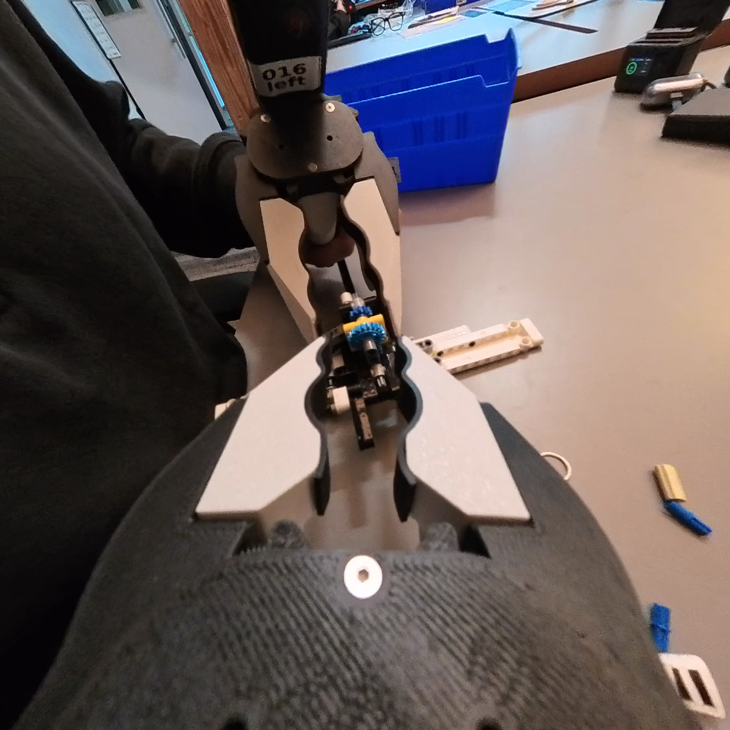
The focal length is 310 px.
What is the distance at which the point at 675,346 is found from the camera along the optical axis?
0.636 ft

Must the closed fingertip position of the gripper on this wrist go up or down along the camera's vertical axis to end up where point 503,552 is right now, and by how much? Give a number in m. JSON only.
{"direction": "down", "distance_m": 0.049}

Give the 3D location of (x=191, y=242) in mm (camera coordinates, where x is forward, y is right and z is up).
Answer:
(332, -188, 133)

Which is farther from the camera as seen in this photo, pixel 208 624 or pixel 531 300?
pixel 531 300

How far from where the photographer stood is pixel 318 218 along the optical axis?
0.721 feet

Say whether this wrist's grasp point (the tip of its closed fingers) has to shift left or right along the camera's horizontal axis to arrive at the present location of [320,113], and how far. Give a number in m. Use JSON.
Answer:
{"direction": "left", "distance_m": 0.028}

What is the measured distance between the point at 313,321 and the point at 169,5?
5.28 metres

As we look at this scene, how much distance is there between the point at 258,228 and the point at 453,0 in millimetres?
1855

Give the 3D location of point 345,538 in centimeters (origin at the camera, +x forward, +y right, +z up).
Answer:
(16.6, -1.0, -9.4)

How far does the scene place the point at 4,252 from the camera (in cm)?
12.8

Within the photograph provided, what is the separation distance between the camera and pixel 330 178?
0.639ft

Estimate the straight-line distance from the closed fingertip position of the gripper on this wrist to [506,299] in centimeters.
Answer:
15.5

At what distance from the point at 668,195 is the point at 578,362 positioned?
0.23 meters

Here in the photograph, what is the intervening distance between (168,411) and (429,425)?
16.1 centimetres

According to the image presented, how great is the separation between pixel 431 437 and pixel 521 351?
0.16 meters

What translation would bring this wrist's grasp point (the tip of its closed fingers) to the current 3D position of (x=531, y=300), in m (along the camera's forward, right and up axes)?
(0.090, 0.132, 0.037)

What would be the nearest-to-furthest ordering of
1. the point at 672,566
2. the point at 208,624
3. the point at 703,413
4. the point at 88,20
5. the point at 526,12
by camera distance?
the point at 208,624, the point at 672,566, the point at 703,413, the point at 526,12, the point at 88,20

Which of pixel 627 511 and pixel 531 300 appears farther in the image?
pixel 531 300

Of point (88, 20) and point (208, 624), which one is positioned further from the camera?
point (88, 20)

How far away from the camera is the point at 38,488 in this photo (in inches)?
4.46

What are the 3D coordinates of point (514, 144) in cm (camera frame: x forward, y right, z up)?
(42.1, 20.6, 30.3)

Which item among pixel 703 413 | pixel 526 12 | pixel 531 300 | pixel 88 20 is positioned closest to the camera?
pixel 703 413

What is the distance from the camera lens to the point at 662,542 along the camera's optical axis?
13.8 cm

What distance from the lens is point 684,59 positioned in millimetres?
386

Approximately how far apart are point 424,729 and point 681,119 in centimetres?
53.5

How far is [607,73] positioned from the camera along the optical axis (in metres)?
0.51

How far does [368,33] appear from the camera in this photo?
122.4 centimetres
